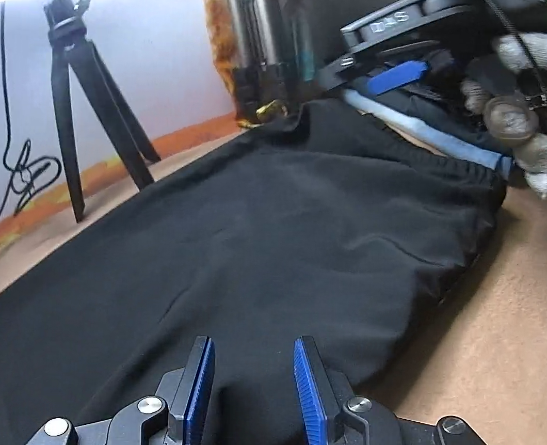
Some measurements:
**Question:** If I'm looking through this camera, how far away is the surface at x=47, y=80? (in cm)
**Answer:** 25.2 cm

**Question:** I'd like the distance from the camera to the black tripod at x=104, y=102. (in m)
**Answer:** 0.199 m

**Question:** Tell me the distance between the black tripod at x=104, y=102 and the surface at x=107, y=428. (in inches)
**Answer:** 8.5 in

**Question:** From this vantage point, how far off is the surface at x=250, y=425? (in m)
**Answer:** 0.103 m

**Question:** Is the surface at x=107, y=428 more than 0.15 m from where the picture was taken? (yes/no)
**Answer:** No

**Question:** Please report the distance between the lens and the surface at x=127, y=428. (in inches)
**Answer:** 2.3 in

